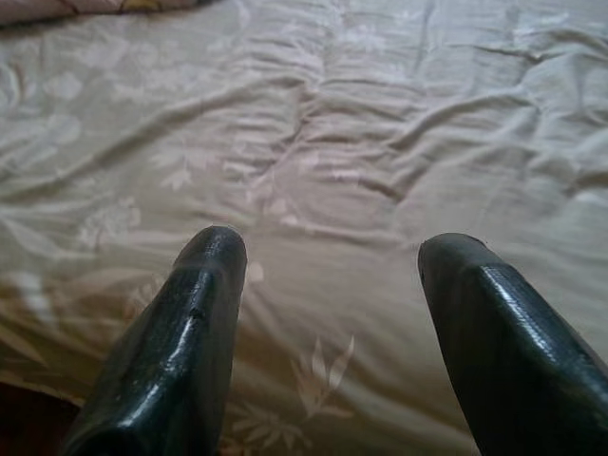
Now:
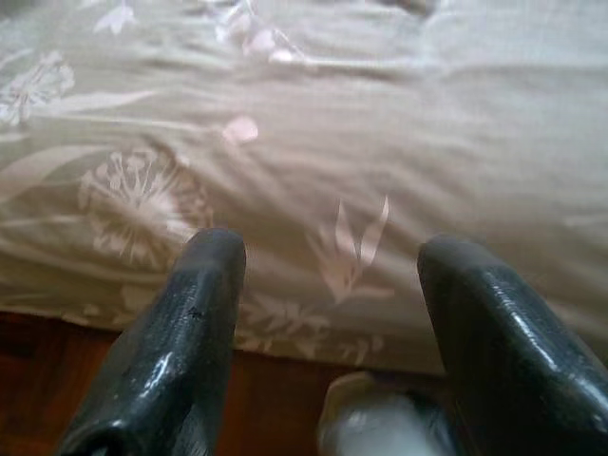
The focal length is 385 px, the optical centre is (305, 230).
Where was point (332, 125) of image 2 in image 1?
[319, 277]
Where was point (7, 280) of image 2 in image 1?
[48, 363]
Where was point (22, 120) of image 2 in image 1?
[97, 244]
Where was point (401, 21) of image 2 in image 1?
[380, 203]
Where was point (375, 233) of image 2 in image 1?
[342, 364]
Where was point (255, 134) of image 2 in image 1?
[261, 277]
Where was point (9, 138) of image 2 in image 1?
[85, 256]
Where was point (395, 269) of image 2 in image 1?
[355, 394]
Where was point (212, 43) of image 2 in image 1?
[242, 203]
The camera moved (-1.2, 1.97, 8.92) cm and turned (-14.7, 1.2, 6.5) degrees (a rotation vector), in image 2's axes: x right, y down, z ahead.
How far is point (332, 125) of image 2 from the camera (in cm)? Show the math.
Same point in image 1: (319, 277)
Lens distortion: small
Without the rotation = (319, 277) rotated by (14.7, -1.2, -6.5) degrees = (311, 176)
Shift in y = 176 − 125 = 51 px
Pixels from centre = 176 − 230 = -54 px
Depth = (focal length × move down − pixels from centre × move ahead) ÷ shift = (385 × 1.97 − (-54) × 8.92) ÷ 51 = (758.45 − (-481.68)) ÷ 51 = 1240.13 ÷ 51 = 24.3 cm
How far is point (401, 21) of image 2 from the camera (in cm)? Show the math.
Same point in image 1: (380, 203)
Lens distortion: small
Without the rotation = (380, 203) rotated by (14.7, -1.2, -6.5) degrees = (366, 92)
Shift in y = 92 − 21 = 71 px
Pixels from centre = 92 − 230 = -138 px
Depth = (focal length × move down − pixels from centre × move ahead) ÷ shift = (385 × 1.97 − (-138) × 8.92) ÷ 71 = (758.45 − (-1230.96)) ÷ 71 = 1989.41 ÷ 71 = 28.0 cm
